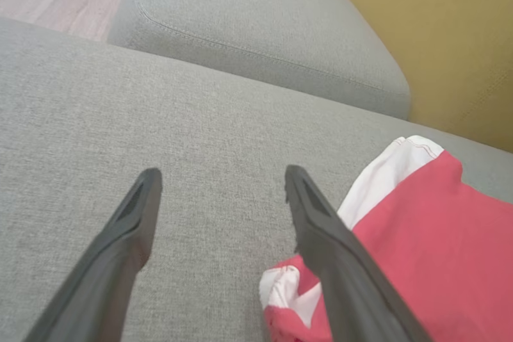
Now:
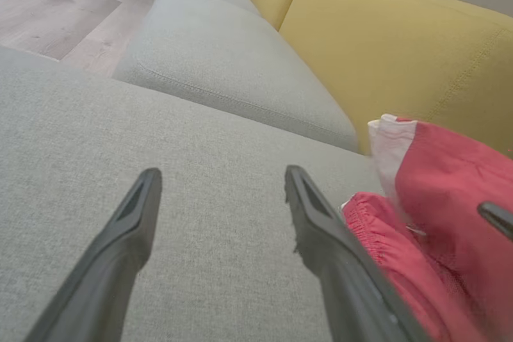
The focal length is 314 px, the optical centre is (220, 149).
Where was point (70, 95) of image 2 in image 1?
[46, 92]
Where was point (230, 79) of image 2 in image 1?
[259, 27]
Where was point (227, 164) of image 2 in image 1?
[272, 191]
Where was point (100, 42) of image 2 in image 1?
out of view
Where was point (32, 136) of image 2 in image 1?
out of view
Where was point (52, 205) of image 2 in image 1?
[20, 328]
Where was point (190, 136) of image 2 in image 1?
[218, 143]
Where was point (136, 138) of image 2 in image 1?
[144, 162]
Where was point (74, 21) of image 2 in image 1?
out of view
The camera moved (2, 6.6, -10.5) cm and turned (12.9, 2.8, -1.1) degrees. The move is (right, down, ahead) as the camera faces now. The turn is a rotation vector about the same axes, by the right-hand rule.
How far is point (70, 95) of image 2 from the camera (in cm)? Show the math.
Match in image 1: (46, 92)
Lens distortion: small
Corrected for the turn = (46, 92) rotated by (-12.9, -2.8, 1.1) degrees = (29, 159)
Disparity in y = 159 - 95 = 64 px
Pixels from centre = 159 - 149 = 10 px
Depth = (focal length · move down - pixels from centre · move ahead) / disparity = (314 · 6.6 - 10 · (-10.5)) / 64 = (2072.4 - (-105)) / 64 = 2177.4 / 64 = 34.0 cm
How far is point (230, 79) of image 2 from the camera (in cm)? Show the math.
Match in image 1: (259, 27)
Lens distortion: small
Corrected for the turn = (259, 27) rotated by (-12.9, -2.8, 1.1) degrees = (243, 104)
Disparity in y = 104 - 79 = 25 px
Pixels from centre = 104 - 149 = -45 px
Depth = (focal length · move down - pixels from centre · move ahead) / disparity = (314 · 6.6 - (-45) · (-10.5)) / 25 = (2072.4 - 472.5) / 25 = 1599.9 / 25 = 64.0 cm
